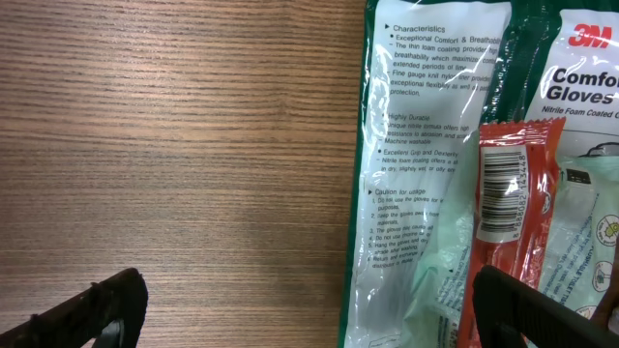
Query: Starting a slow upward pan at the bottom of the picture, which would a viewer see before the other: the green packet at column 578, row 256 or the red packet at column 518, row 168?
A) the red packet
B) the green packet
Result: B)
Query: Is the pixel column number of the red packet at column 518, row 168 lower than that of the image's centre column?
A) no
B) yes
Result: A)
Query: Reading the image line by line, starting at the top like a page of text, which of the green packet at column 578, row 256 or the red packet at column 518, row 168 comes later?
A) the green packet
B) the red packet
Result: A)
